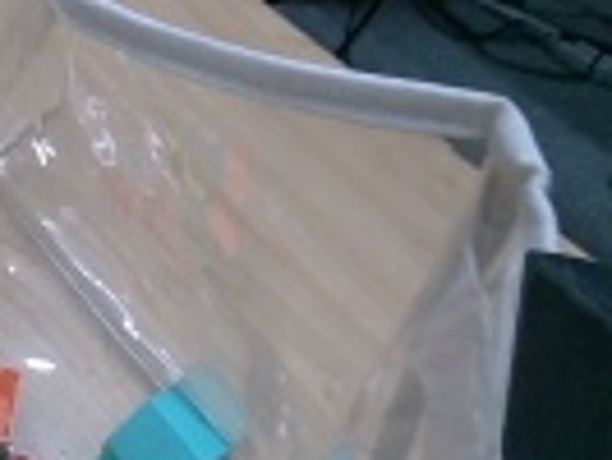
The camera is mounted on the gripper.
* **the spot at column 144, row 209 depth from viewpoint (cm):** 44.8
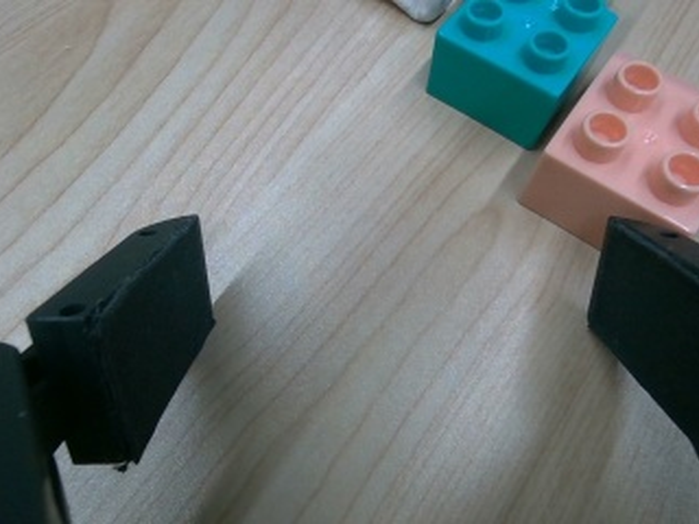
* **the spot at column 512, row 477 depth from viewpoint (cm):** 8.8
